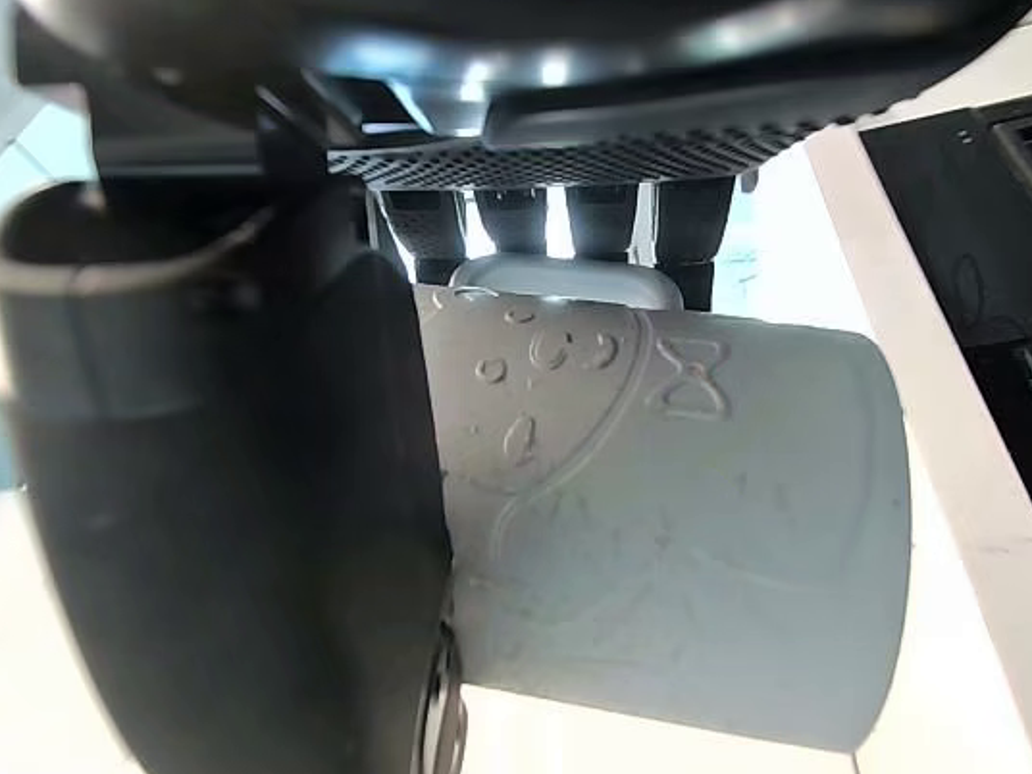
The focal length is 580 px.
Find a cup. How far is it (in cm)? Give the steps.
Location: (688, 538)
Edge pixels: (616, 710), (685, 312)
Apparent size = sqrt((685 - 616)^2 + (710 - 312)^2) = 404 px
Real size: about 5.5 cm
Distance from the camera = focal length * real size / apparent size = 580 * 5.5 / 404 = 7.9 cm
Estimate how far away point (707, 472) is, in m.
0.075
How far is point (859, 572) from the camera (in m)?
0.071
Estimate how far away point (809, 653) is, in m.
0.071
